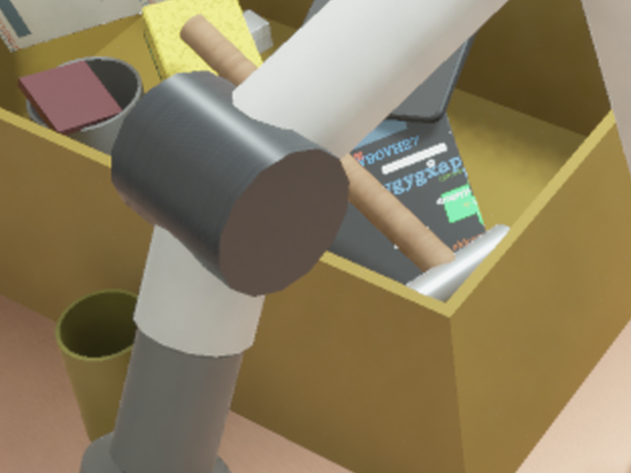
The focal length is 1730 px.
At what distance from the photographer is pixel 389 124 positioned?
4.279 ft

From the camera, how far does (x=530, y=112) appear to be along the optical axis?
4.892 feet

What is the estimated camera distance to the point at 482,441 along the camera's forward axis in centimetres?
115.8

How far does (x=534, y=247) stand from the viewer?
3.660ft

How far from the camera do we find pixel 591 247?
1198mm

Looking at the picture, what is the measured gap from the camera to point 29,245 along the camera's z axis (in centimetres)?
133.3

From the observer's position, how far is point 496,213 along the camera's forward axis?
4.640 ft

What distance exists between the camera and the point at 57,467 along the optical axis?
4.221 ft

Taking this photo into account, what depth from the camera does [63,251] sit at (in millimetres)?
1304
